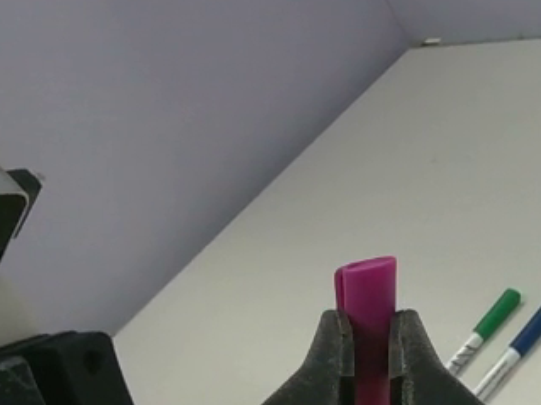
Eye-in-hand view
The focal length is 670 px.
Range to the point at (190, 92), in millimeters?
810

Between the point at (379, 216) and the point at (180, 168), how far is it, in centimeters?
27.7

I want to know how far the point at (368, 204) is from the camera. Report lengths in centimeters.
66.6

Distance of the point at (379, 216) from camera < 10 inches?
nope

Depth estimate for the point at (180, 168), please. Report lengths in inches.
32.1

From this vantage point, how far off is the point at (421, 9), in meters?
0.902

